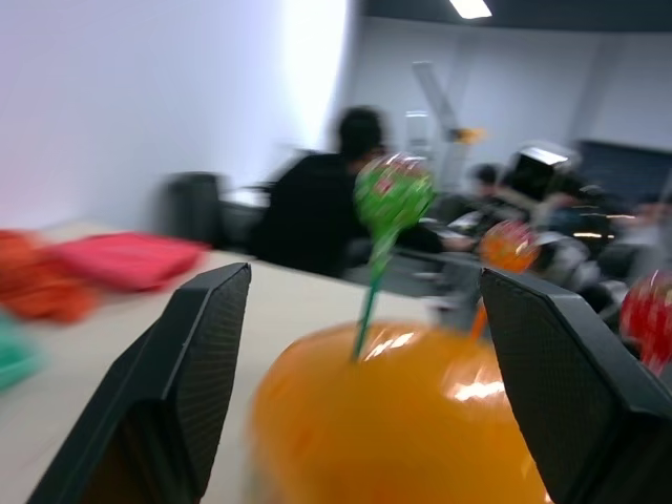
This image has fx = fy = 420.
3D dist point column 234, row 273 to point column 67, row 317: 48.2 cm
distance from camera to point column 217, row 302: 7.7 cm
point column 550, row 301 z-depth: 7.4 cm
true distance point column 217, row 302 to point column 511, row 312: 6.0 cm
viewer distance to point column 67, row 317: 47.2 cm
